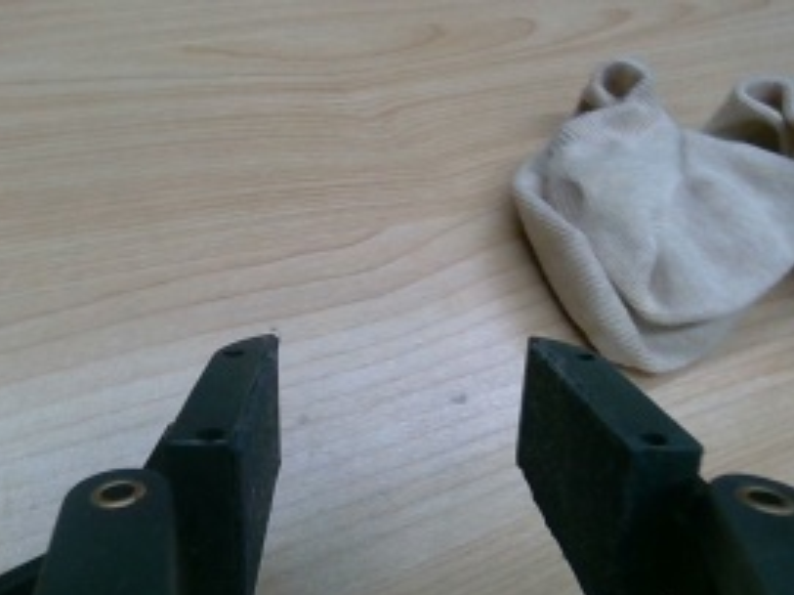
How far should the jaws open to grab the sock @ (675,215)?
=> ~67 mm
